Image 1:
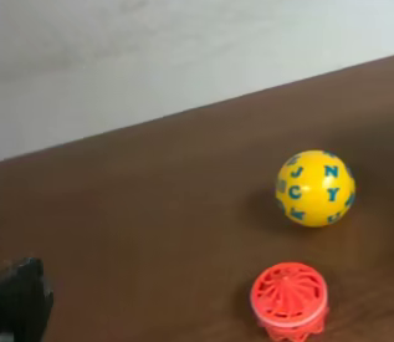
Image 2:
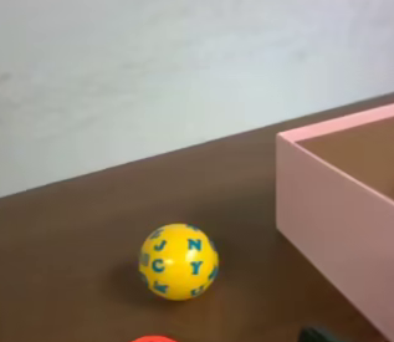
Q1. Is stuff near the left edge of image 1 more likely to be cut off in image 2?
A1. yes

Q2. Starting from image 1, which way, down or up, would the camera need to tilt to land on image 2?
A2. up

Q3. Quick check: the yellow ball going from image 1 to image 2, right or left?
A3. left

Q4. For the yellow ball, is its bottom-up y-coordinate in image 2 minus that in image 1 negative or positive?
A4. negative

